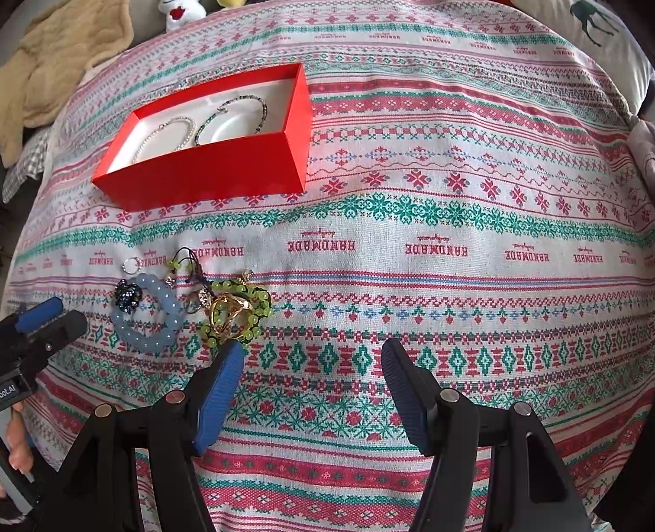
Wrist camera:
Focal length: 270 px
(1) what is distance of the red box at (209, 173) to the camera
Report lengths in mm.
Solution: 162 mm
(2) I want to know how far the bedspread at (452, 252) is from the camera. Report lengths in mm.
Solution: 150 mm
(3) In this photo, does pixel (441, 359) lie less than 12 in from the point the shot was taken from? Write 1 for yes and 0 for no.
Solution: 1
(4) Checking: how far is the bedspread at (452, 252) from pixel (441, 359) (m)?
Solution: 0.064 m
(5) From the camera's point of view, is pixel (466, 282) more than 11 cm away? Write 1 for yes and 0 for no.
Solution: 1
